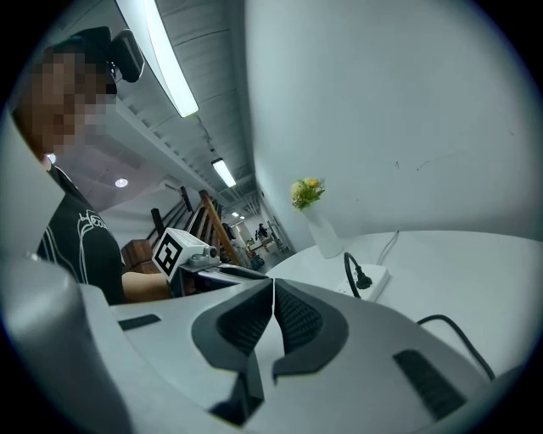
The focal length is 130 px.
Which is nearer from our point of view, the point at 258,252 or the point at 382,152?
the point at 382,152

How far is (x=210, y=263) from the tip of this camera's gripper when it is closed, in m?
0.15

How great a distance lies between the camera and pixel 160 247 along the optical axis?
0.17 meters

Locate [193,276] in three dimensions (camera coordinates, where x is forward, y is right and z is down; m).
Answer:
(0.161, -0.118, 0.088)

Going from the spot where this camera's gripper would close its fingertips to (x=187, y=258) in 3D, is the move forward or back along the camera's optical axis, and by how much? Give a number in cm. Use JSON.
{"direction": "forward", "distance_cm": 6.5}

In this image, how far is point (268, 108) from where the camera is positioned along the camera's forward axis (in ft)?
2.71

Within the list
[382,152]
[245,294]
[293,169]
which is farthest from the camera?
[293,169]

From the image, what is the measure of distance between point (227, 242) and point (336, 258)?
247.9cm

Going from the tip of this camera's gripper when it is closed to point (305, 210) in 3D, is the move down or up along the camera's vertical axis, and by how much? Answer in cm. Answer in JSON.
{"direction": "up", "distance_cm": 7.7}

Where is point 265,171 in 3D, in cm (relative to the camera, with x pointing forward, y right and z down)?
(193.6, -10.8, -70.7)

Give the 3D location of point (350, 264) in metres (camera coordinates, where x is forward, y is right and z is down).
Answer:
(0.364, 0.253, 0.156)

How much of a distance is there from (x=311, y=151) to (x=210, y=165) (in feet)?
7.86

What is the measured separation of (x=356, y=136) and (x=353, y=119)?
0.06 m

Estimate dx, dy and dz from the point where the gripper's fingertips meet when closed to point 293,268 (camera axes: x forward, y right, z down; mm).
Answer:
(482, 104, 196)

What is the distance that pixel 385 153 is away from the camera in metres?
0.30

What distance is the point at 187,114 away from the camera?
890mm

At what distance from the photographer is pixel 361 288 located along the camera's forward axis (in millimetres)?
216

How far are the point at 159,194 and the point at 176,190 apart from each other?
1173 mm

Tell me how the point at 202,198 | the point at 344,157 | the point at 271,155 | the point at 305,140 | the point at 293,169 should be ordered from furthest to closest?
the point at 202,198 > the point at 271,155 > the point at 293,169 > the point at 305,140 > the point at 344,157

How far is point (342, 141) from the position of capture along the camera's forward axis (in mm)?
441

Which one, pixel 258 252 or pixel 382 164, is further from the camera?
pixel 258 252

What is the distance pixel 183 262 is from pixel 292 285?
0.17m

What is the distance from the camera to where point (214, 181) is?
301.8 cm

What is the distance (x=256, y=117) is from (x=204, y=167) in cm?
171.5

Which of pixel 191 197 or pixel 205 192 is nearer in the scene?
pixel 205 192

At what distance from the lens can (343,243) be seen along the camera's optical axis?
0.54 meters

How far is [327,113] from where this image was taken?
421 mm
